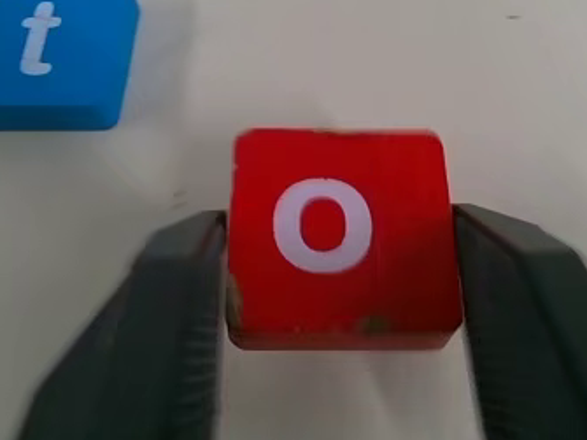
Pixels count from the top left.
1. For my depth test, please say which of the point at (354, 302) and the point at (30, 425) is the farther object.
The farther one is the point at (354, 302).
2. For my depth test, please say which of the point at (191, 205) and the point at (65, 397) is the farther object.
The farther one is the point at (191, 205).
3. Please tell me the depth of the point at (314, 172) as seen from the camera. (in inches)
Estimated at 4.1 in.
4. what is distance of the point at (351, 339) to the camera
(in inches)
Roughly 3.8 in.
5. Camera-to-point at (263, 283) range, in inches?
3.8 in, roughly.
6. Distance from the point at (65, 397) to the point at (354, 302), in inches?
Best guess: 1.7 in.
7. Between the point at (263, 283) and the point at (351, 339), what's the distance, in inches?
About 0.6 in.
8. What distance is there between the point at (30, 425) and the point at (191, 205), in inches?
Roughly 2.6 in in a straight line.
